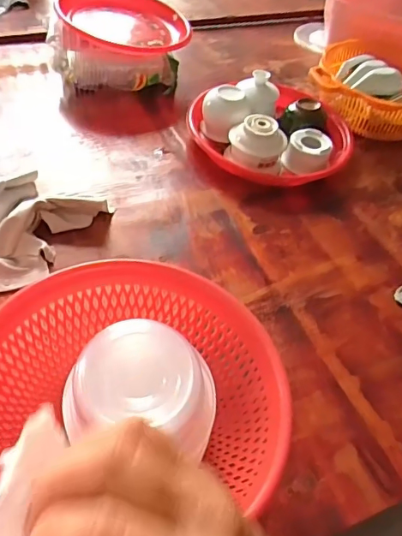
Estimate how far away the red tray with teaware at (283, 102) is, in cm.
73.1
